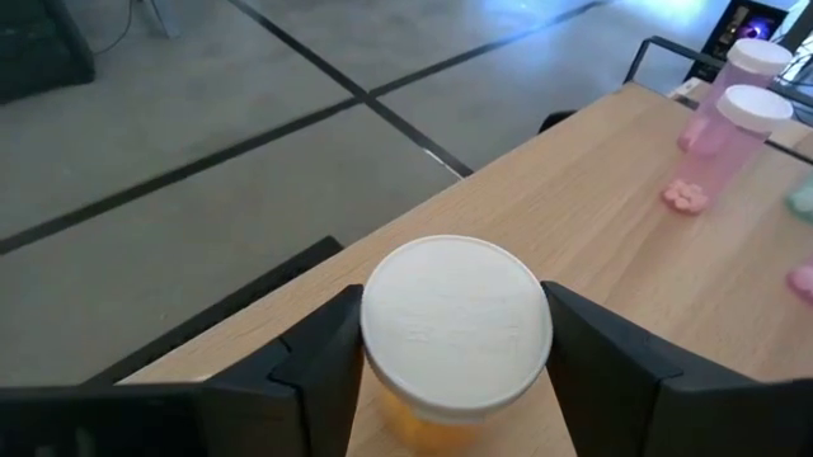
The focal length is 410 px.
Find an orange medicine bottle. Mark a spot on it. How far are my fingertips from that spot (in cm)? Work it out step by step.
Where the fingertips would meet: at (448, 304), depth ≈ 11.0 cm
Orange medicine bottle: at (454, 323), depth ≈ 9.4 cm
Forward = object depth - fingertip depth = 9.4 - 11.0 = -1.6 cm
Right of the fingertips ≈ 0.0 cm
Down from the fingertips ≈ 0.2 cm
Distance = √(forward² + right² + down²) = √((-1.6)² + 0.0² + 0.2²) = 1.6 cm
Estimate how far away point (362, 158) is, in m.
1.750
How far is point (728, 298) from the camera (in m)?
0.182
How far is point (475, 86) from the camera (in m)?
2.159
